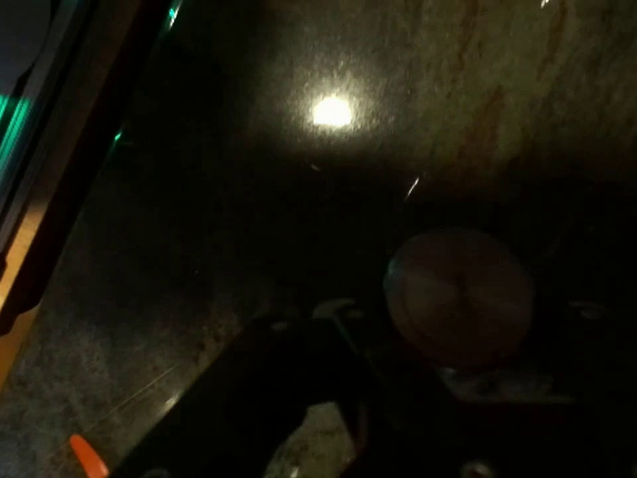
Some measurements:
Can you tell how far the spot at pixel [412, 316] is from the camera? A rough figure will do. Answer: 14 centimeters
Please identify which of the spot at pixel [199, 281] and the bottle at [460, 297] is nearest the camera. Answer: the bottle at [460, 297]
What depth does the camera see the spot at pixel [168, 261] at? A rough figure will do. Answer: 42 centimeters
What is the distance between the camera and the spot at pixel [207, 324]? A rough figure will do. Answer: 42 centimeters
